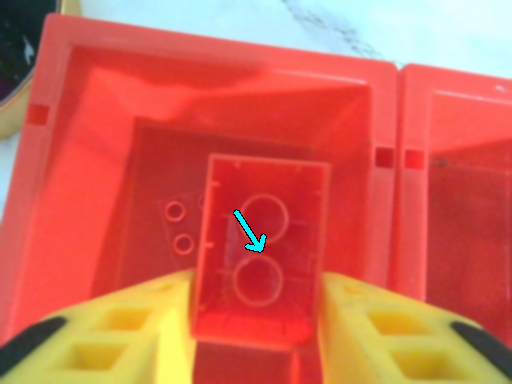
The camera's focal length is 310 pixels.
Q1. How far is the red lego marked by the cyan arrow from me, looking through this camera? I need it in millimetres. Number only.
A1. 81

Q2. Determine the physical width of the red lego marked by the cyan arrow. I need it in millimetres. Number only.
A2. 31

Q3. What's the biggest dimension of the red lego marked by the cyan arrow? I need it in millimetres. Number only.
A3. 45

